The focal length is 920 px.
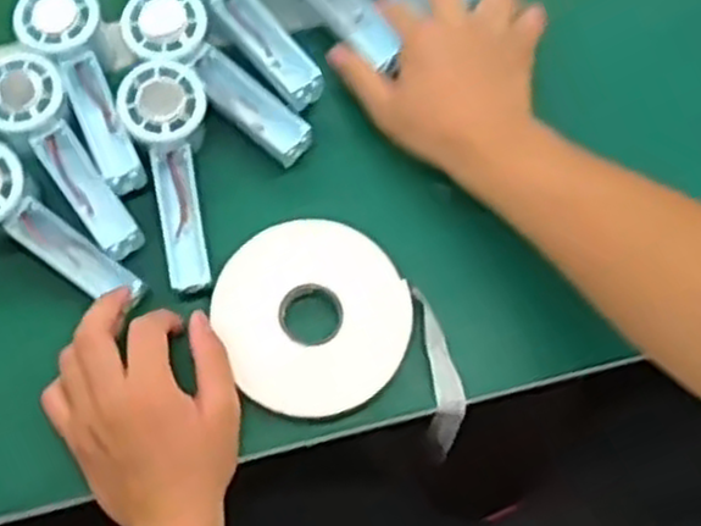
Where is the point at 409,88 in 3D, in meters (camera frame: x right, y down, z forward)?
(0.039, -0.118, 0.627)

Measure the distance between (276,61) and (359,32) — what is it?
0.206 feet

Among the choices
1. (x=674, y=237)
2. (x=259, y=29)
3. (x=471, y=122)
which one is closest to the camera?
(x=674, y=237)

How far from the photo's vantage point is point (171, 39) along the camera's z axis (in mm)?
631

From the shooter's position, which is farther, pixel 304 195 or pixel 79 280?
pixel 304 195

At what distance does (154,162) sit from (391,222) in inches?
6.96

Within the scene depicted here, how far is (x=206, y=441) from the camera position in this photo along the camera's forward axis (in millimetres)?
565

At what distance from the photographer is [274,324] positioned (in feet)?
2.00

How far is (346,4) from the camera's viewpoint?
26.18 inches

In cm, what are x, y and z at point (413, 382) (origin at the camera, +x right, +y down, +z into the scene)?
(4.1, 7.8, 61.0)

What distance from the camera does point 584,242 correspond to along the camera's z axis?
0.54 metres

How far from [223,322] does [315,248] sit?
0.08 m

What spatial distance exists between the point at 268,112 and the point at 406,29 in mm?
110

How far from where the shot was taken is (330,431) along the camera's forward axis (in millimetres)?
602

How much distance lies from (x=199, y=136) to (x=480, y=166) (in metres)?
0.21

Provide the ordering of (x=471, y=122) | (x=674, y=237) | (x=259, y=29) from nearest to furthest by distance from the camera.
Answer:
(x=674, y=237) < (x=471, y=122) < (x=259, y=29)

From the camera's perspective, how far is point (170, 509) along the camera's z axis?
543 mm

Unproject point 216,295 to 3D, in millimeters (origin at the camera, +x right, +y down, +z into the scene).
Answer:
(-89, 22, 611)

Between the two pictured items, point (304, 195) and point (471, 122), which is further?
point (304, 195)

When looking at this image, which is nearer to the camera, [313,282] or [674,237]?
[674,237]

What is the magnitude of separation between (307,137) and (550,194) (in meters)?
0.17

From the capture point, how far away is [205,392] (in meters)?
0.58

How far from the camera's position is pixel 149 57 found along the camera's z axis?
621mm
